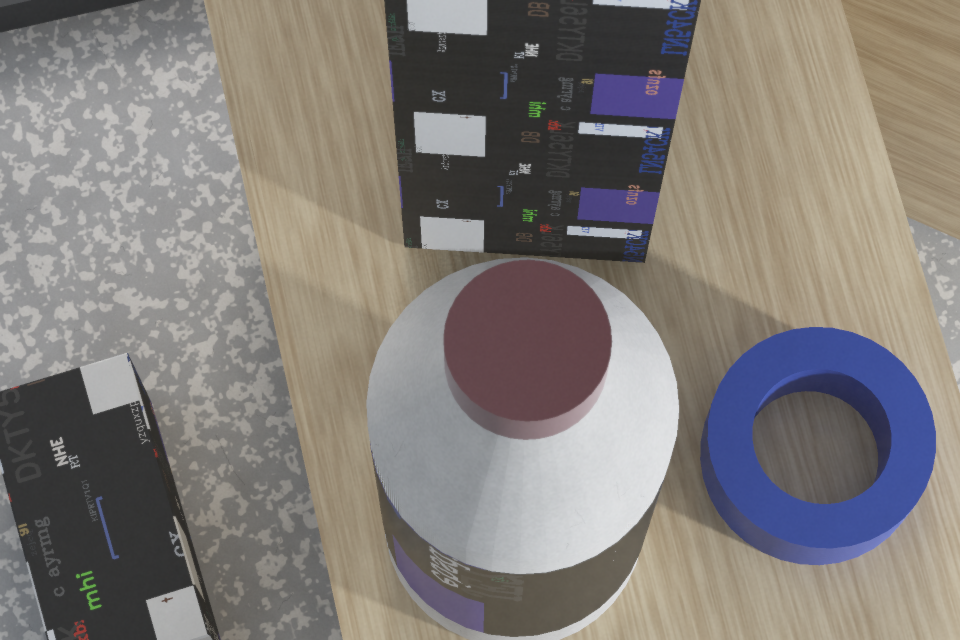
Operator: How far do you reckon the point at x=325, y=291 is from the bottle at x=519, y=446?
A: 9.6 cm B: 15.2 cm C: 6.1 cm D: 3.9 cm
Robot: B
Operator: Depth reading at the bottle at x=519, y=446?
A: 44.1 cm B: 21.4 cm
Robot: A
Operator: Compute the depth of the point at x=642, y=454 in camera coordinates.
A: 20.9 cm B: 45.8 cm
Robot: B
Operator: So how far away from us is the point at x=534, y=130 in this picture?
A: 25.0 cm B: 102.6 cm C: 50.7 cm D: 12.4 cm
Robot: C
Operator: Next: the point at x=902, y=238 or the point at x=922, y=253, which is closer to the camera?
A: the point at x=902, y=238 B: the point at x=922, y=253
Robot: A
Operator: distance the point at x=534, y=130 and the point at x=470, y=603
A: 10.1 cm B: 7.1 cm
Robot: A
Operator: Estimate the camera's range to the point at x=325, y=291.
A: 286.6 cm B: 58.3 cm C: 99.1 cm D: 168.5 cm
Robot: B
